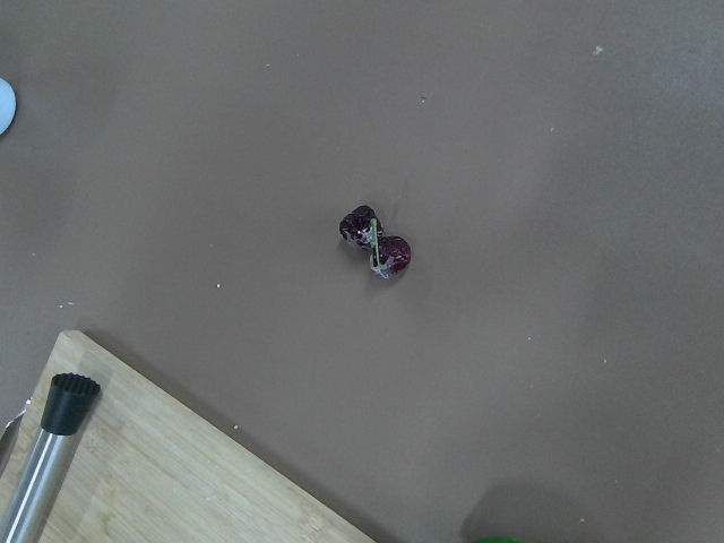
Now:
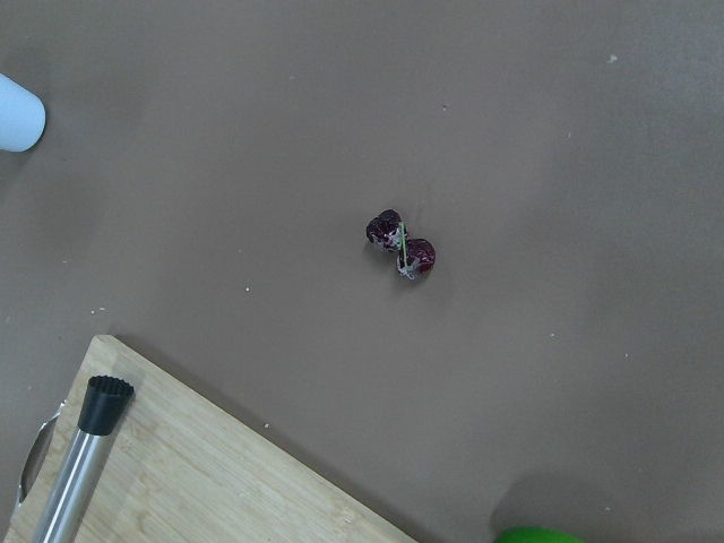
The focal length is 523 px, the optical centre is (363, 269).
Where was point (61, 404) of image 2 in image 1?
[27, 401]
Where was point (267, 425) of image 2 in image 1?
[236, 427]
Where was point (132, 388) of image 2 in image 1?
[99, 387]
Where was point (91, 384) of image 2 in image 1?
[54, 382]
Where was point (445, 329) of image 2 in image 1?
[419, 331]
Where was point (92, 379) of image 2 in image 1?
[56, 377]
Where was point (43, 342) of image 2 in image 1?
[11, 336]
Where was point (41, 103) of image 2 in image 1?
[11, 89]
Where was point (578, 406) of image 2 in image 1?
[554, 413]
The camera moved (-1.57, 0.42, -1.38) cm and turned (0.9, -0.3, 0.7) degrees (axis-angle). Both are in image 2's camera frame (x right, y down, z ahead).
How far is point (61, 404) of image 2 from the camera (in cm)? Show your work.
Same point in image 1: (27, 401)
Lens distortion: small
Corrected for the turn = (27, 401) rotated by (-0.9, 0.3, -0.7) degrees = (31, 413)
Shift in x = 31 - 61 = -30 px
Pixels from centre = 31 - 363 = -332 px
Depth = (focal length × move right - pixels from centre × move ahead) / shift = (523 × (-1.57) - (-332) × (-1.38)) / (-30) = (-821.11 - 458.16) / (-30) = -1279.27 / (-30) = 42.6 cm
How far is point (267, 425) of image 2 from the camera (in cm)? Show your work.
Same point in image 1: (236, 427)
Lens distortion: small
Corrected for the turn = (236, 427) rotated by (-0.9, 0.3, -0.7) degrees = (240, 437)
Shift in x = 240 - 267 = -27 px
Pixels from centre = 240 - 363 = -123 px
Depth = (focal length × move right - pixels from centre × move ahead) / shift = (523 × (-1.57) - (-123) × (-1.38)) / (-27) = (-821.11 - 169.74) / (-27) = -990.85 / (-27) = 36.7 cm
